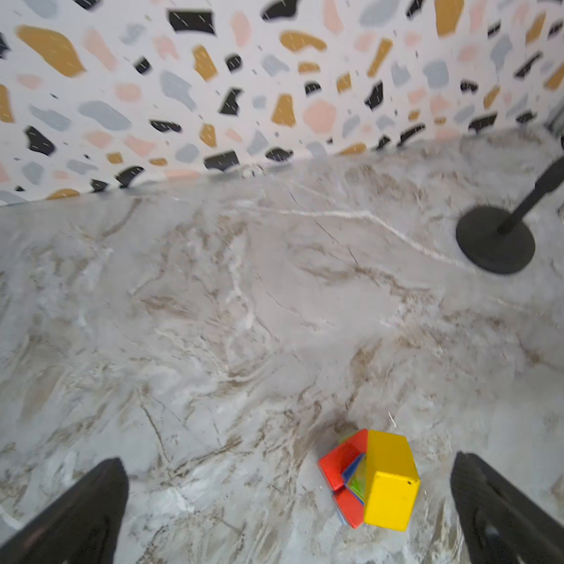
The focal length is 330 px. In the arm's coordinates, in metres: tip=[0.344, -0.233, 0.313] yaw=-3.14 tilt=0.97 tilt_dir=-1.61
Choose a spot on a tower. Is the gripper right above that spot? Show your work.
Tower: at (352, 484)
Where the gripper would land: (273, 484)
Gap right in the picture ≈ 0.069 m
Gap up in the picture ≈ 0.000 m
Picture right, in the arm's axes = (cos(yaw), sin(yaw)) = (cos(-3.14), sin(-3.14)) = (-1.000, -0.002)
Picture up, in the arm's axes = (-sin(yaw), cos(yaw)) = (0.002, -1.000)
Move = gap right * picture right + gap up * picture up = 0.069 * (-1.000, -0.002) + 0.000 * (0.002, -1.000) = (-0.069, 0.000) m
Target = tip + move = (0.344, -0.233) + (-0.069, 0.000) = (0.275, -0.233) m
Distance to move = sqrt((-0.069)^2 + 0.000^2) = 0.069 m
Lined up (within 0.02 m)? 0.069 >= 0.02, so no
